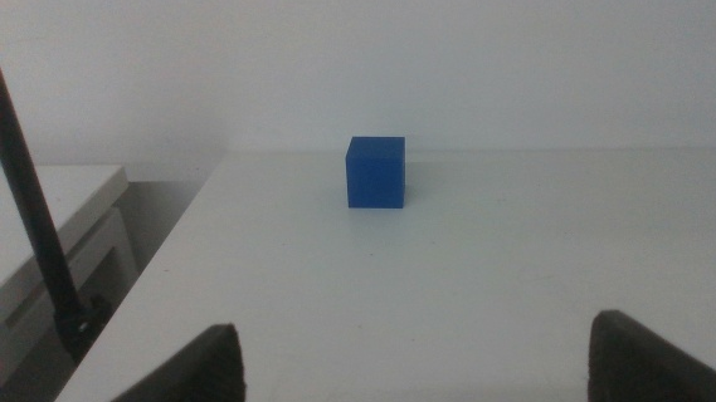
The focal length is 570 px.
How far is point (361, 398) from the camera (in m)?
0.33
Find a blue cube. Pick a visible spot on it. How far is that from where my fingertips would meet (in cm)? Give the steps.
Where the fingertips would meet: at (426, 353), depth ≈ 11.9 cm
Blue cube: at (375, 152), depth ≈ 51.5 cm
Ahead = object depth - fingertip depth = 51.5 - 11.9 = 39.6 cm
Right of the fingertips ≈ -3.4 cm
Down from the fingertips ≈ -8.7 cm
Total distance = √(ahead² + right² + down²) = √(39.6² + (-3.4)² + (-8.7)²) = 40.7 cm
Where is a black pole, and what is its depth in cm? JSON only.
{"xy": [79, 322], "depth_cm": 45.9}
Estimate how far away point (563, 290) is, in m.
0.42
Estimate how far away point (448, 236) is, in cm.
48.9
